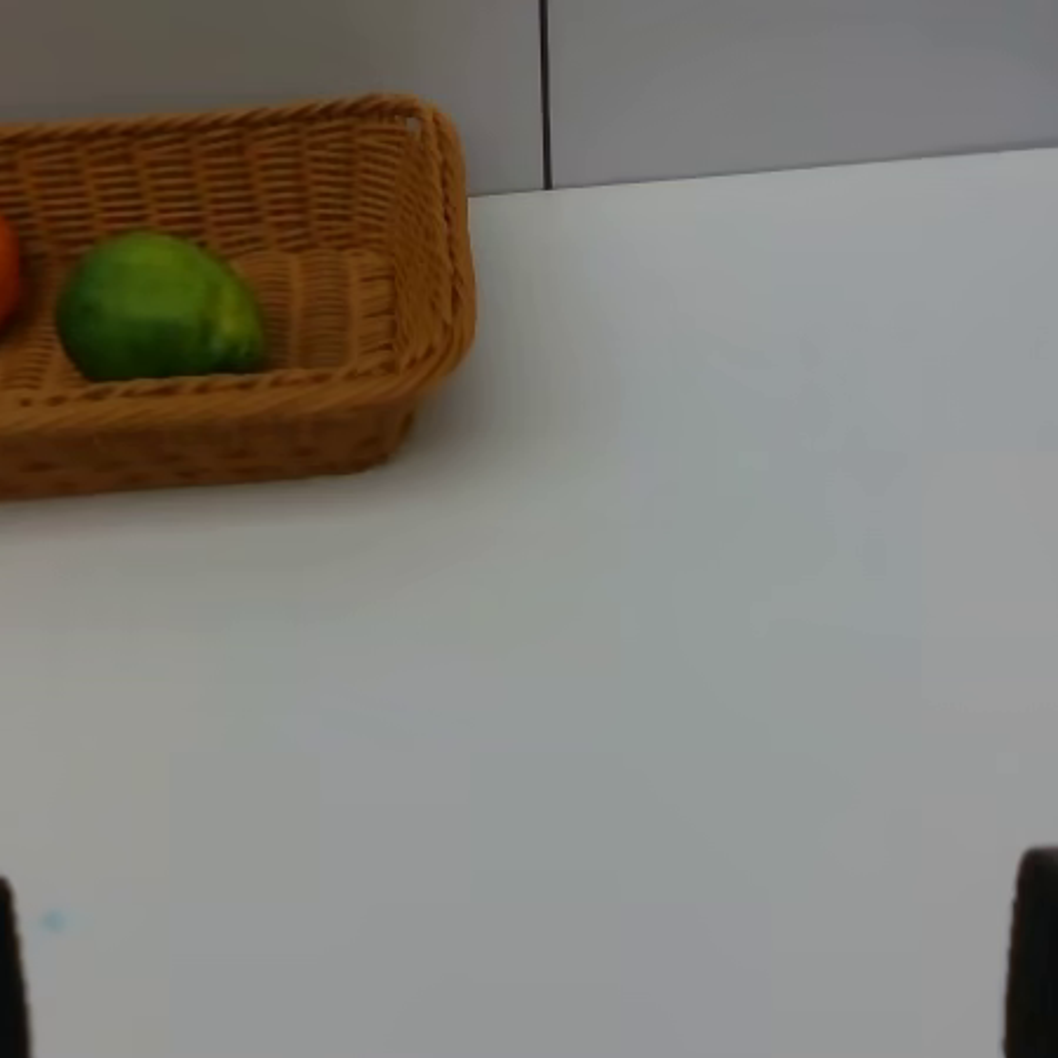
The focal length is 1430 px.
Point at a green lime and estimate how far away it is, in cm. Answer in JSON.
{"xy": [149, 304], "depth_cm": 53.8}
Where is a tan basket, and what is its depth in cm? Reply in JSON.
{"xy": [332, 201], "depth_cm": 65.1}
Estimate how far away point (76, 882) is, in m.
0.44
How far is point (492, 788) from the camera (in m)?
0.45
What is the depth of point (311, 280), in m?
0.64
